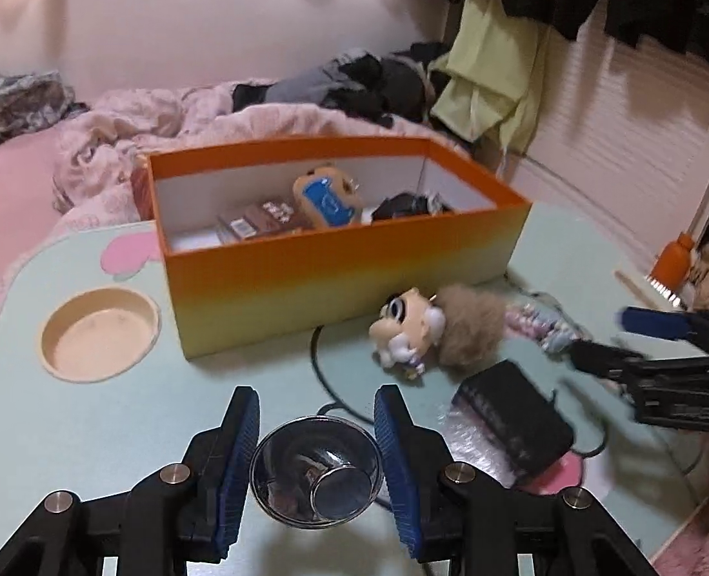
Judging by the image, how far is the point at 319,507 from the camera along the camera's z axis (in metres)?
0.093

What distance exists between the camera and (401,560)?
0.130 meters

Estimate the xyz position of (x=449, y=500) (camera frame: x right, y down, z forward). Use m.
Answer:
(0.020, 0.042, 0.070)

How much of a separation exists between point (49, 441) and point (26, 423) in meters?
0.019

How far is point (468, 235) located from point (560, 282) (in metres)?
0.140

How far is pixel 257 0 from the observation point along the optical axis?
1068 mm

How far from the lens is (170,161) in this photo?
239 mm

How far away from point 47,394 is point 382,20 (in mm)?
1548

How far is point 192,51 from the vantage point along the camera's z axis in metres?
1.098

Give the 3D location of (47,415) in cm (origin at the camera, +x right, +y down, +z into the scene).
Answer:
(-14.9, 6.3, 14.5)

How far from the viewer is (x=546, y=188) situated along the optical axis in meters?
1.043

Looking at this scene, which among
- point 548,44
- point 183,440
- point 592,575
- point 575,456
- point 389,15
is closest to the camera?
point 592,575

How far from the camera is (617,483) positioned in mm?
165

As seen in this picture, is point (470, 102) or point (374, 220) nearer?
point (374, 220)

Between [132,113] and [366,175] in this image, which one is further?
[132,113]

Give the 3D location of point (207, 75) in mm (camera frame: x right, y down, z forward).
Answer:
(-492, -745, 1168)

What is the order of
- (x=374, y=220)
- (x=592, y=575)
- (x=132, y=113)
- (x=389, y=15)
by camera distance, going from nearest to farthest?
1. (x=592, y=575)
2. (x=374, y=220)
3. (x=132, y=113)
4. (x=389, y=15)

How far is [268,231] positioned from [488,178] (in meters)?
0.171

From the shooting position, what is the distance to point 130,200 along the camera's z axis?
0.425m

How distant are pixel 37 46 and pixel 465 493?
1.589 metres

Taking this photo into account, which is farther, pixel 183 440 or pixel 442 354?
pixel 442 354

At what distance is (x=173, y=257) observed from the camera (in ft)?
0.495

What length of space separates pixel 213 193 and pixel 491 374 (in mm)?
218
